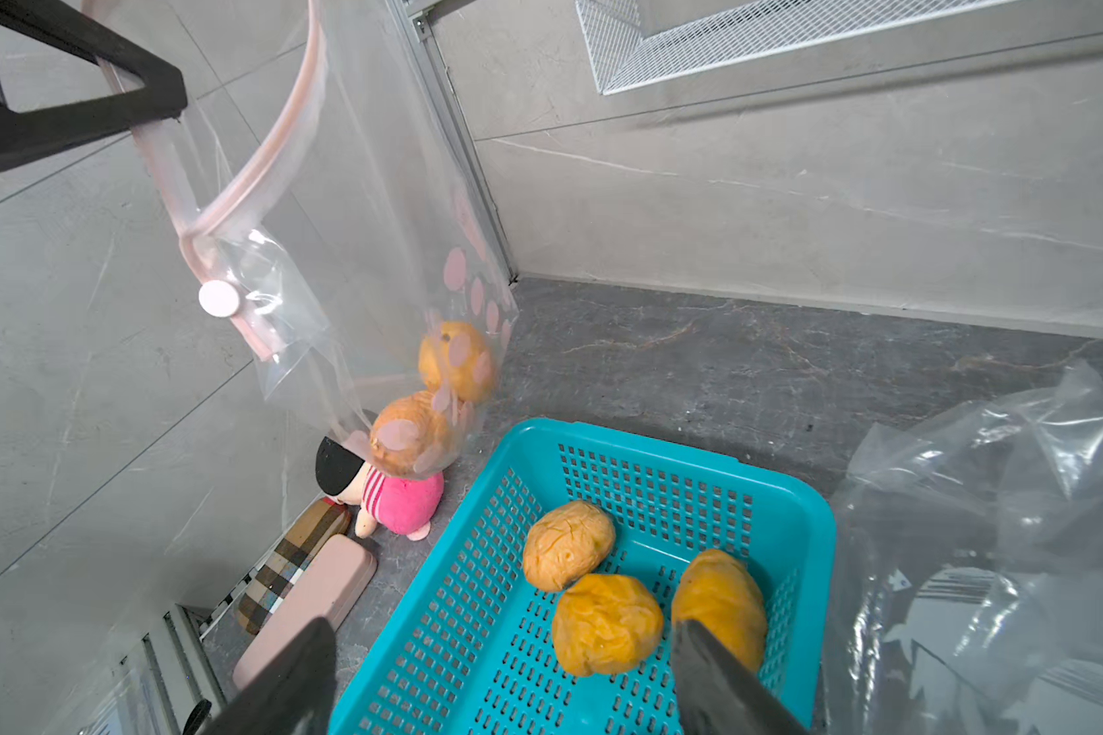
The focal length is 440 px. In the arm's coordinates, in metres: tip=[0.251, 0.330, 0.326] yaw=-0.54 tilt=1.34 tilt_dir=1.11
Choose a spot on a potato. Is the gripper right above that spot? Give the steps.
Potato: at (719, 606)
Spot straight below the gripper: below the picture
Offset right in the picture ≈ 0.065 m
Offset up in the picture ≈ 0.102 m
Picture right, in the arm's axes = (cos(yaw), sin(yaw)) = (cos(-0.54), sin(-0.54)) = (0.858, -0.514)
Picture up, in the arm's axes = (-sin(yaw), cos(yaw)) = (0.514, 0.858)
Move = offset right × picture right + offset up × picture up = 0.065 × (0.858, -0.514) + 0.102 × (0.514, 0.858) = (0.108, 0.054) m
New position = tip + move = (0.251, 0.330) + (0.108, 0.054) = (0.359, 0.384) m
Distance to move = √(0.108² + 0.054²) = 0.121 m
Lined up (within 0.02 m)? 0.121 ≥ 0.02, so no
